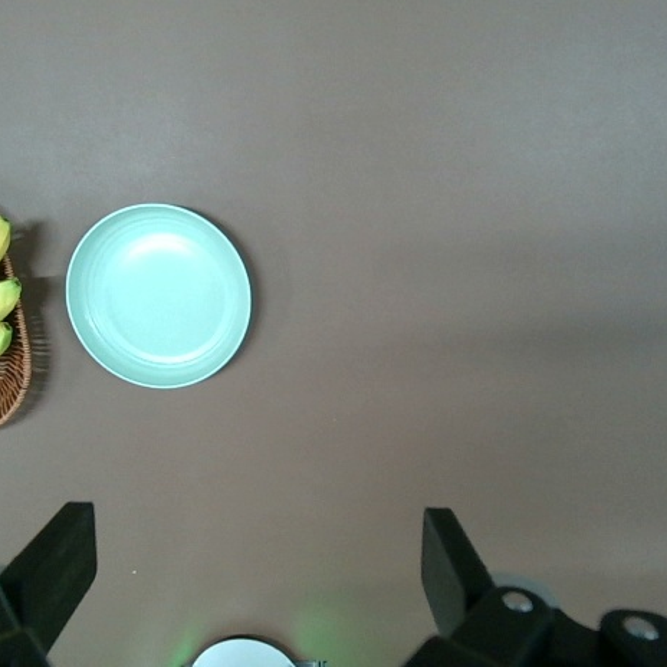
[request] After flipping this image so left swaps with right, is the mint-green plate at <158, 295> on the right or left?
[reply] right
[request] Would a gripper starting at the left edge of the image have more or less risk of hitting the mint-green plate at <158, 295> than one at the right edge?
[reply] more
